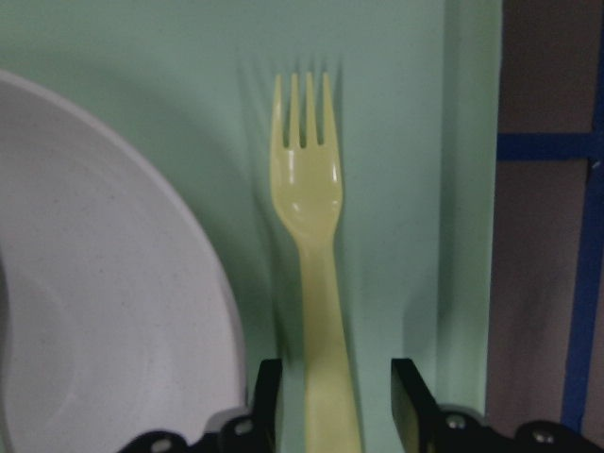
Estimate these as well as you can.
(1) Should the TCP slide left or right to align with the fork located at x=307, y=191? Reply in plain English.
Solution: To center on the fork located at x=307, y=191, the arm must translate left.
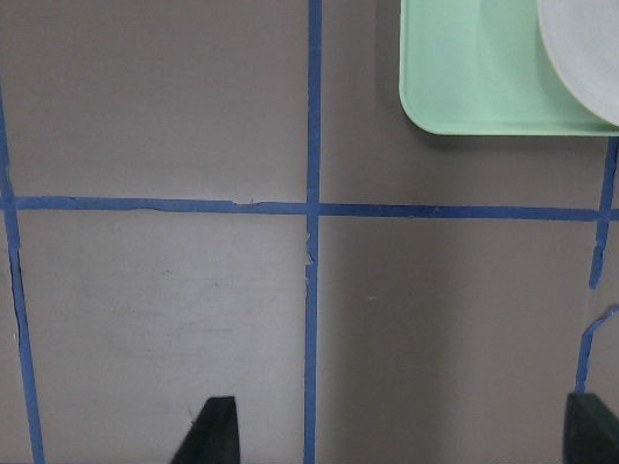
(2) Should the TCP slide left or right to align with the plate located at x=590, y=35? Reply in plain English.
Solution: To center on the plate located at x=590, y=35, the arm must translate right.
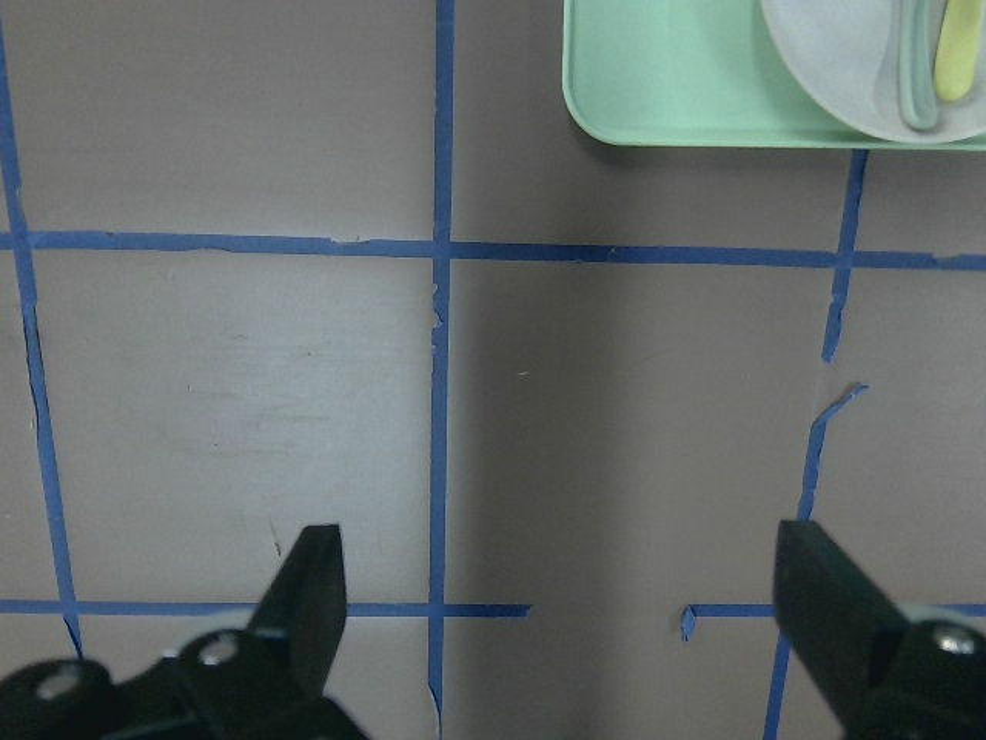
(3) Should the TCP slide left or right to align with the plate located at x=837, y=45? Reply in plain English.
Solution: To center on the plate located at x=837, y=45, the arm must translate right.
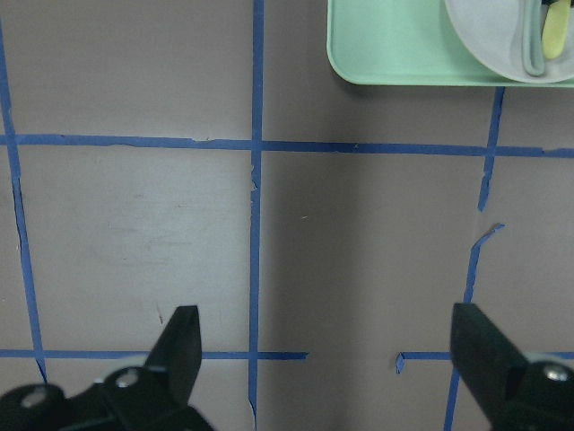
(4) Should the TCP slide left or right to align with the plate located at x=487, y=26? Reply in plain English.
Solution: To center on the plate located at x=487, y=26, the arm must translate right.
